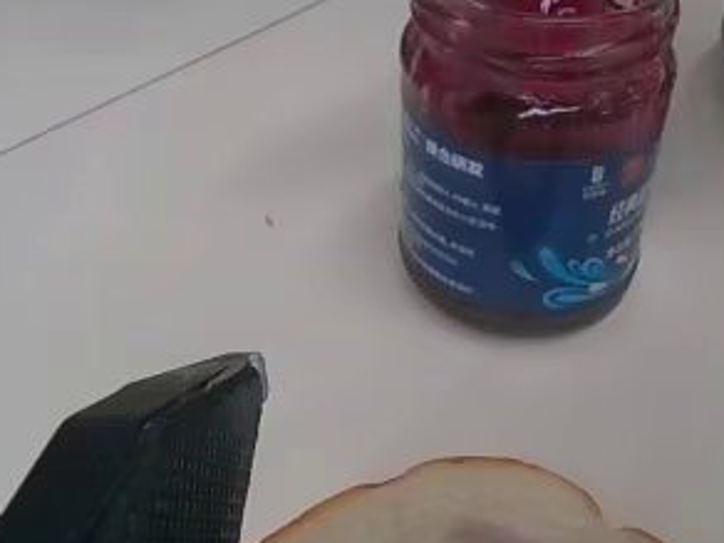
Operator: Can you tell me whether the surface at (179, 524) or the jam at (529, 70) is closer to the camera? Reply in plain English.
Robot: Out of the surface at (179, 524) and the jam at (529, 70), closest to the camera is the surface at (179, 524).
Operator: Report the depth value at the surface at (494, 507). Reply in plain English.
Robot: Relative to the camera, the surface at (494, 507) sits at a depth of 18.2 centimetres.
Operator: If I'm looking through this camera, how far away is the surface at (601, 8)? Reply in plain English.
Robot: The depth of the surface at (601, 8) is 18.4 centimetres.
Operator: what is distance of the surface at (326, 3) to the camera
Reply in plain English.
Robot: The surface at (326, 3) lies at roughly 35.4 centimetres from the camera.
Operator: How much distance separates the camera from the surface at (326, 18)? Reply in plain English.
Robot: The surface at (326, 18) sits 34.6 centimetres from the camera.
Operator: Depth to the surface at (33, 539), please. Reply in plain English.
Robot: The surface at (33, 539) sits 6.7 centimetres from the camera.
Operator: please estimate depth for the surface at (338, 313)
Reply in plain English.
Robot: Measured from the camera, the surface at (338, 313) is 23.8 centimetres away.
